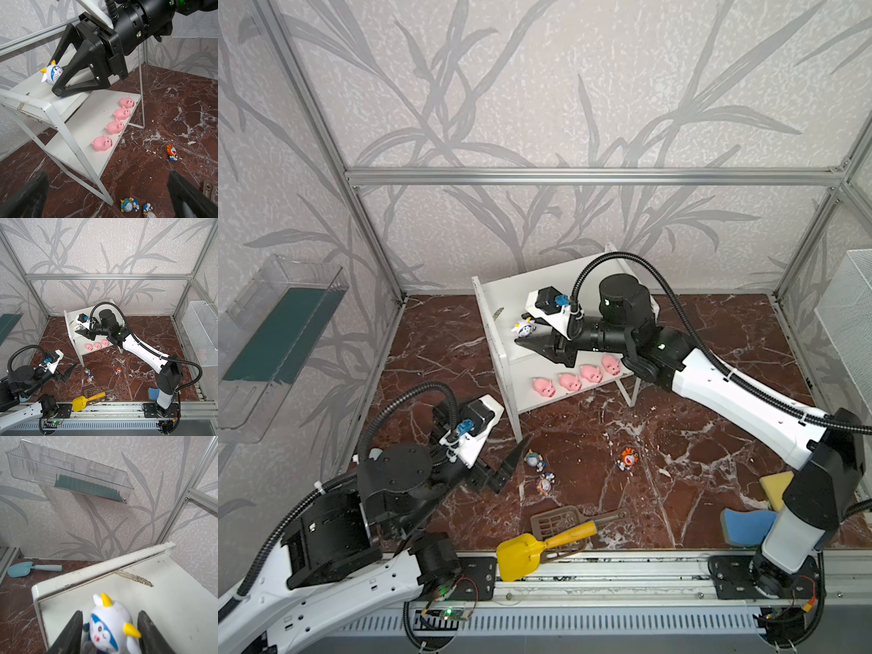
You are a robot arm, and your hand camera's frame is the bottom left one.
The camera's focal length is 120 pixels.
Let me check the distance from the tilted white-hooded figurine @ <112, 624> to the pale blue trowel @ <23, 569>. Answer in cm. -> about 54.3 cm
Could you estimate how far point <216, 451> is from the camera (cm)? -> about 46.0 cm
Is it the tilted white-hooded figurine @ <112, 624> or the pale blue trowel @ <23, 569> that's closer to the camera? -> the tilted white-hooded figurine
At what distance from the camera does point <107, 607> appear (cm)? -> about 7.7 cm
